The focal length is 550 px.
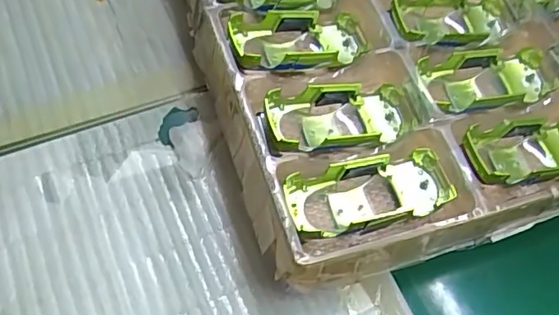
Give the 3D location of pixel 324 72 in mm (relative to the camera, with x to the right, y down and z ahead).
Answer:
(41, -77, 497)

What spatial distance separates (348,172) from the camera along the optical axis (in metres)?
0.443

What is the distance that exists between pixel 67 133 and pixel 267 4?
0.732 feet

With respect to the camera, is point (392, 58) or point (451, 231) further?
point (392, 58)

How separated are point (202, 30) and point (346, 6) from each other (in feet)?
0.483

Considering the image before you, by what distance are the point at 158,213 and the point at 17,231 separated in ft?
0.385

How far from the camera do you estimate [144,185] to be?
0.501 metres

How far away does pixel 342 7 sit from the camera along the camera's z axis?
1.782ft

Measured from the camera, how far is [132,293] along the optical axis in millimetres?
456

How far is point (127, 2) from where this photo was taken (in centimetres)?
60.3

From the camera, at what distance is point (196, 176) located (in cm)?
50.8

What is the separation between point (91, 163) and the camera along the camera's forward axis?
1.651 feet

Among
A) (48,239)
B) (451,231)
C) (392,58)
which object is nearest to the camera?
(451,231)

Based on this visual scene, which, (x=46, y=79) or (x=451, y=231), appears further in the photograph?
(x=46, y=79)

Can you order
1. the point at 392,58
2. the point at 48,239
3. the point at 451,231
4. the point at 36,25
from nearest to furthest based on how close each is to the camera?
the point at 451,231 → the point at 48,239 → the point at 392,58 → the point at 36,25

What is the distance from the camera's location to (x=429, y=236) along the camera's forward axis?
411 millimetres

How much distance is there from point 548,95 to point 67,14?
1.617 ft

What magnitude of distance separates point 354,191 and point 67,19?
1.208 feet

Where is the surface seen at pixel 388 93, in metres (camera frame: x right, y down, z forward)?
(0.097, -0.057, 0.490)

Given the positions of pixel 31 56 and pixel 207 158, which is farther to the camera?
pixel 31 56

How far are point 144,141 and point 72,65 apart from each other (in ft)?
0.408

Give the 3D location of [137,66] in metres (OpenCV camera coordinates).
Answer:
(-0.147, -0.094, 0.572)

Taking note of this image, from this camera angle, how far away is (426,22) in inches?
21.43
